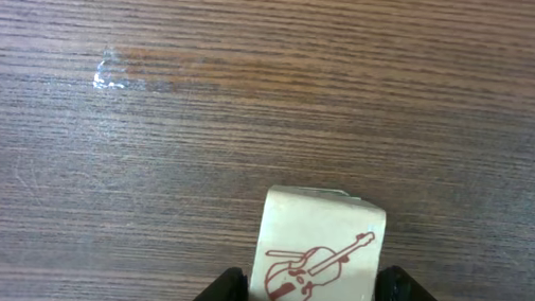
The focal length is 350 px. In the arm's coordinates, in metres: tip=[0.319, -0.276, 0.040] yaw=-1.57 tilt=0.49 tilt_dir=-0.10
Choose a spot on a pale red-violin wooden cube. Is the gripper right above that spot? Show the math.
Pale red-violin wooden cube: pixel (317, 258)
Going straight down, the gripper lands at: (314, 285)
Offset right in the picture ≈ 0.000 m
Offset up in the picture ≈ 0.009 m
Picture right, in the arm's axes = (cos(yaw), sin(yaw)) = (cos(-1.57), sin(-1.57)) = (0.001, -1.000)
Picture up, in the arm's axes = (-sin(yaw), cos(yaw)) = (1.000, 0.001)
Move = offset right · picture right + offset up · picture up = 0.000 · (0.001, -1.000) + 0.009 · (1.000, 0.001) = (0.009, 0.000) m
Goal = tip + move = (0.319, -0.276) + (0.009, 0.000) = (0.328, -0.276) m
Length of the move = √(0.009² + 0.000²) = 0.009 m
Lined up (within 0.02 m)? 0.009 < 0.02, so yes
